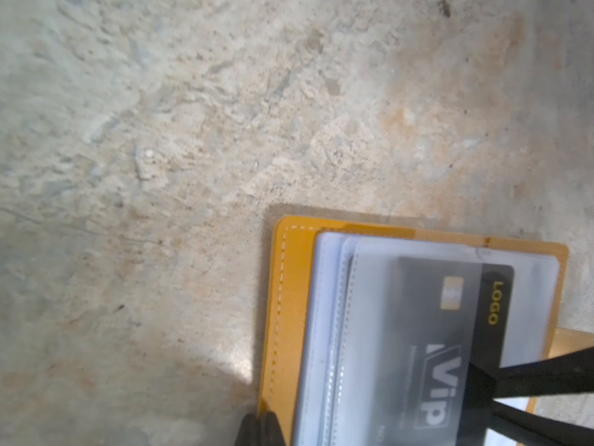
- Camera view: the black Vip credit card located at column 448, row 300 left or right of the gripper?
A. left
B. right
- B. right
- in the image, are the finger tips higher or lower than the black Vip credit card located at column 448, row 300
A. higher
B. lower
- B. lower
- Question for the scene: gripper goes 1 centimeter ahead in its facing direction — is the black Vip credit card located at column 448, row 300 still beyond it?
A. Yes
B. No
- A. Yes
